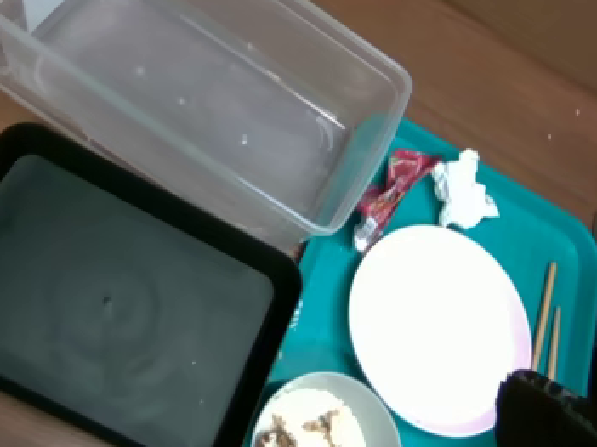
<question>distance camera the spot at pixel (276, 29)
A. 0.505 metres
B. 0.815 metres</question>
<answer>A</answer>
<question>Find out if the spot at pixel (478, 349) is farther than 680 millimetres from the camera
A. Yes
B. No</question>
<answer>B</answer>
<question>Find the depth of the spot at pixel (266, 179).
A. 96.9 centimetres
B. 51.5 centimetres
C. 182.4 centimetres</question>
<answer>B</answer>
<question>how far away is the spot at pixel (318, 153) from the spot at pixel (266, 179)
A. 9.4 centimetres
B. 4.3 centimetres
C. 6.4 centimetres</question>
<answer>C</answer>
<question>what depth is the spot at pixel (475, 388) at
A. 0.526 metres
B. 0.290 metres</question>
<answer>A</answer>
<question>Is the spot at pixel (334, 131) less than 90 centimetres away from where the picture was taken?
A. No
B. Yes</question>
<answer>B</answer>
